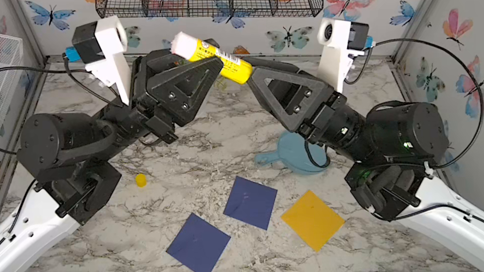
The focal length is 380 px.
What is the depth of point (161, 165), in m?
0.994
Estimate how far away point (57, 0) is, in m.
1.110
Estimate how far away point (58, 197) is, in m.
0.449
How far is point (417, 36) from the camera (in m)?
1.164
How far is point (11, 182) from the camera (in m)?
0.966
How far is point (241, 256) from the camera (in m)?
0.845
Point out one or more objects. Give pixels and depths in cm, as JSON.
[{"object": "left navy envelope", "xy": [198, 244], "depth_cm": 86.8}]
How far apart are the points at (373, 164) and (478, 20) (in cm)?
70.8
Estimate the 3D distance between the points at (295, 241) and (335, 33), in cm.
60.9
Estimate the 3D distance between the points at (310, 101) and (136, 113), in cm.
18.7
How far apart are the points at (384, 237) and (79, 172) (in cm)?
76.1
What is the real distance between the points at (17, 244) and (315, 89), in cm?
37.3
